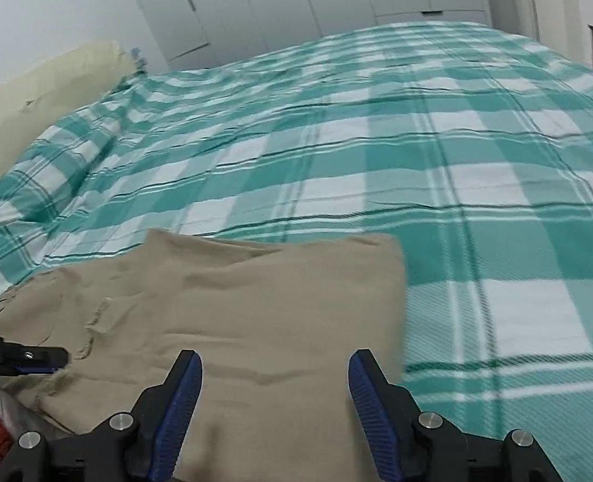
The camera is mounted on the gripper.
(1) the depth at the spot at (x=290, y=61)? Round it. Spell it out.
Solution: forty-five inches
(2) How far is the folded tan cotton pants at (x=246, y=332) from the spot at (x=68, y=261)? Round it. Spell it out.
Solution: eighteen inches
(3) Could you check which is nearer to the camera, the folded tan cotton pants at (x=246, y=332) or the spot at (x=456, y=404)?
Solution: the spot at (x=456, y=404)
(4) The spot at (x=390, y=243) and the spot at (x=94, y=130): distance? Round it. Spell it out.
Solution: forty inches
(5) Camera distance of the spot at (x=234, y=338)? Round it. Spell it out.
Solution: nine inches
